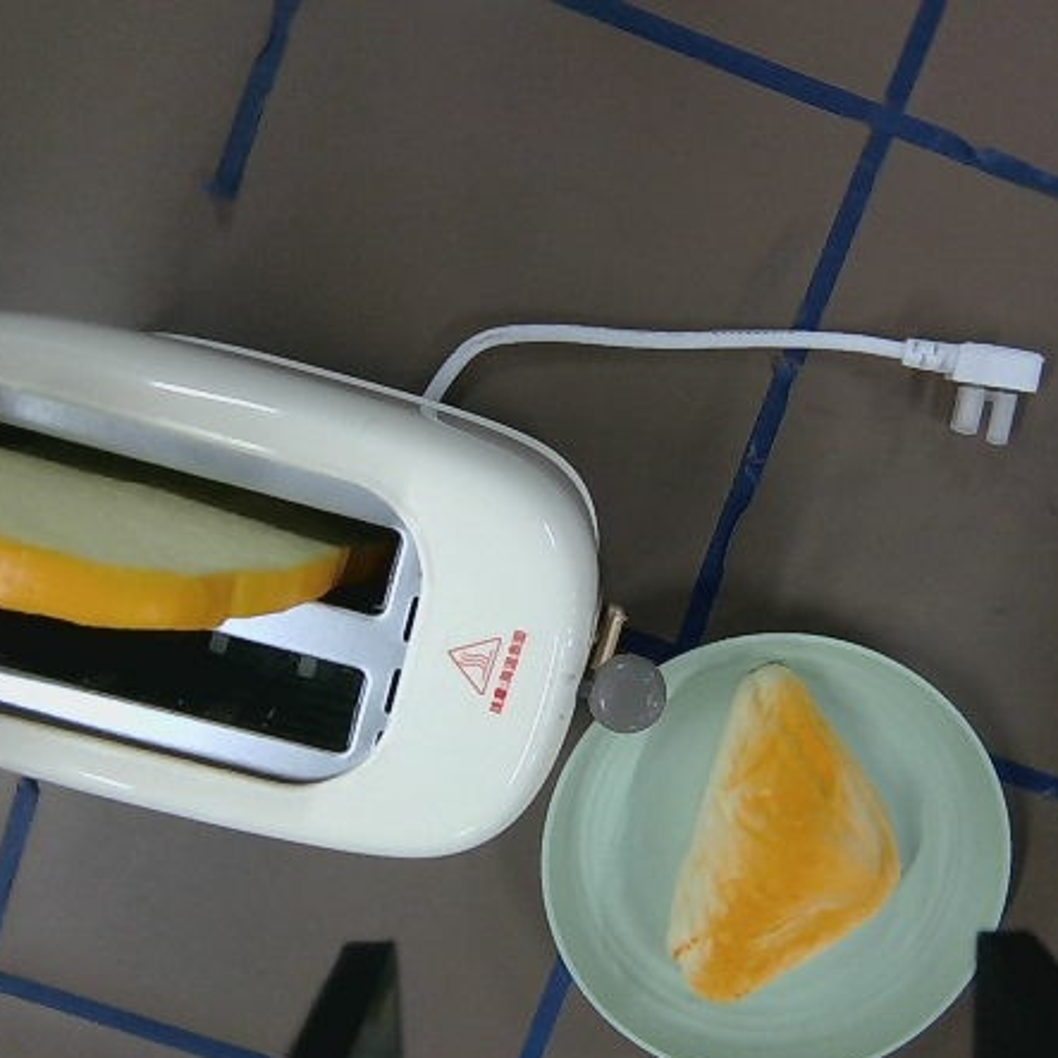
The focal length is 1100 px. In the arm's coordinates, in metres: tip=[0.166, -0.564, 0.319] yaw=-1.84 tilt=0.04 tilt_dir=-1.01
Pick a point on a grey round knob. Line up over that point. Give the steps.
Grey round knob: at (629, 693)
Where the gripper would land: (626, 725)
Error right in the picture ≈ 0.000 m
Error up in the picture ≈ 0.009 m
Picture right, in the arm's axes = (cos(yaw), sin(yaw)) = (cos(-1.84), sin(-1.84)) = (-0.266, -0.964)
Picture up, in the arm's axes = (-sin(yaw), cos(yaw)) = (0.964, -0.266)
Move = error right * picture right + error up * picture up = 0.000 * (-0.266, -0.964) + 0.009 * (0.964, -0.266) = (0.009, -0.002) m
New position = tip + move = (0.166, -0.564) + (0.009, -0.002) = (0.175, -0.566) m
Distance to move = sqrt(0.009^2 + (-0.002)^2) = 0.009 m
Lined up to begin with (within 0.02 m)? 0.009 < 0.02, so yes
